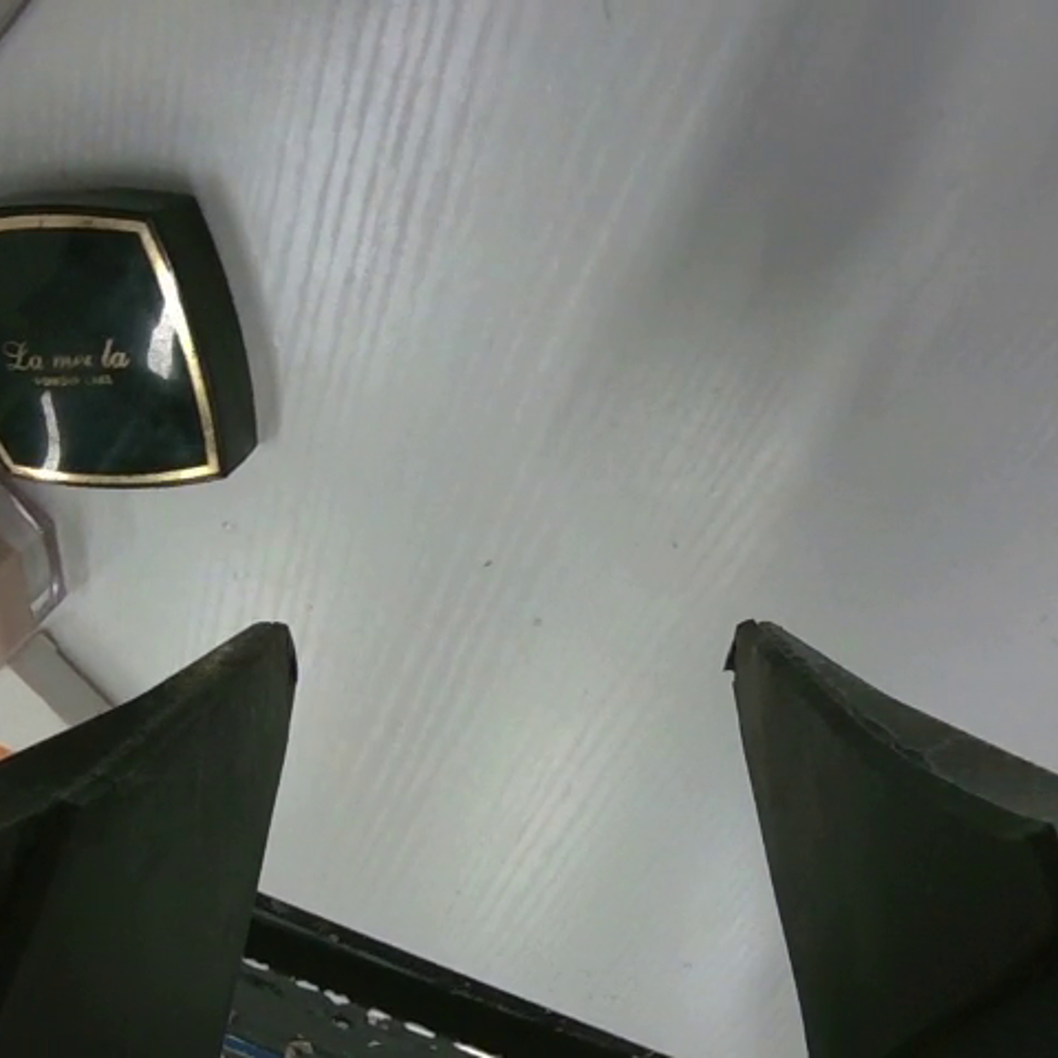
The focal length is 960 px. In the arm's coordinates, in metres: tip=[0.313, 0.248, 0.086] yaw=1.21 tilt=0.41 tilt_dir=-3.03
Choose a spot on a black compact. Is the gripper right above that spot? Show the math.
Black compact: at (73, 285)
Where the gripper would land: (581, 434)
Offset right in the picture ≈ -0.108 m
Offset up in the picture ≈ 0.034 m
Picture right, in the arm's axes = (cos(yaw), sin(yaw)) = (cos(1.21), sin(1.21)) = (0.353, 0.936)
Picture up, in the arm's axes = (-sin(yaw), cos(yaw)) = (-0.936, 0.353)
Move = offset right × picture right + offset up × picture up = -0.108 × (0.353, 0.936) + 0.034 × (-0.936, 0.353) = (-0.070, -0.089) m
Goal = tip + move = (0.313, 0.248) + (-0.070, -0.089) = (0.243, 0.159) m
Distance to move = √((-0.070)² + (-0.089)²) = 0.113 m
Lined up (within 0.02 m)? 0.113 ≥ 0.02, so no
